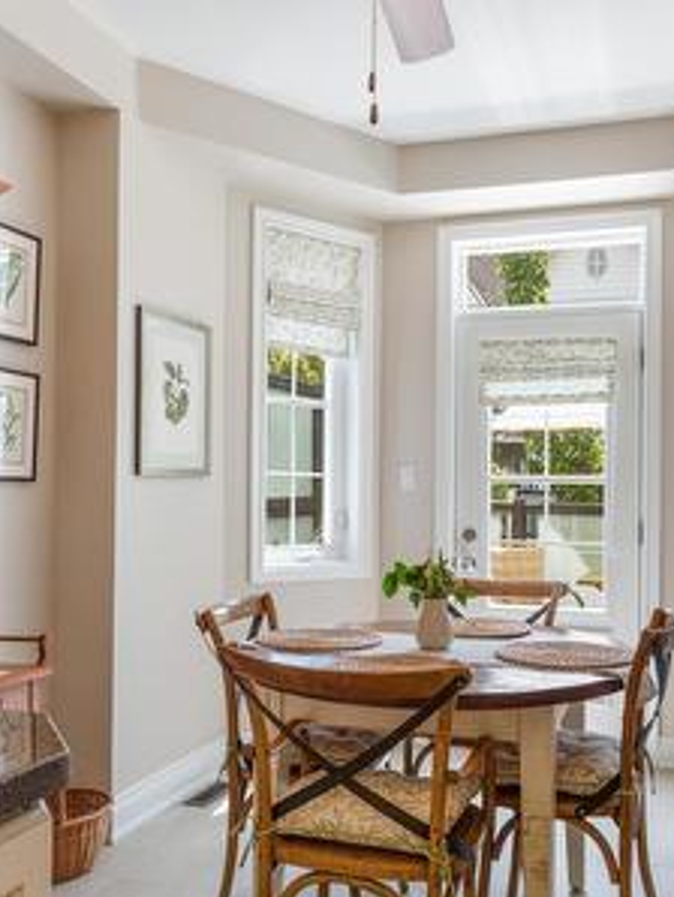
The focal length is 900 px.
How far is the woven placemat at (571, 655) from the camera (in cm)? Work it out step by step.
Opposite edges: (497, 655), (630, 655)
Actual size ≈ 36.1 cm
Size in the image = 630 − 497 = 133 px
Depth = focal length × actual size / size in the image = 900 × 36.1 / 133 = 244.3 cm
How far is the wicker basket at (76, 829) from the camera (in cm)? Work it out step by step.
Opposite edges: (74, 787), (77, 879)
Actual size ≈ 28.6 cm
Size in the image = √((77 − 74)² + (879 − 787)²) = 92 px
Depth = focal length × actual size / size in the image = 900 × 28.6 / 92 = 279.8 cm
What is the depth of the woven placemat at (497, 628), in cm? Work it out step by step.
Opposite edges: (453, 627), (531, 630)
Actual size ≈ 24.7 cm
Size in the image = √((531 − 453)² + (630 − 627)²) = 78 px
Depth = focal length × actual size / size in the image = 900 × 24.7 / 78 = 285.0 cm
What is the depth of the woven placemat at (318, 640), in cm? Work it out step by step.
Opposite edges: (256, 640), (381, 640)
Actual size ≈ 36.9 cm
Size in the image = 381 − 256 = 125 px
Depth = focal length × actual size / size in the image = 900 × 36.9 / 125 = 265.7 cm
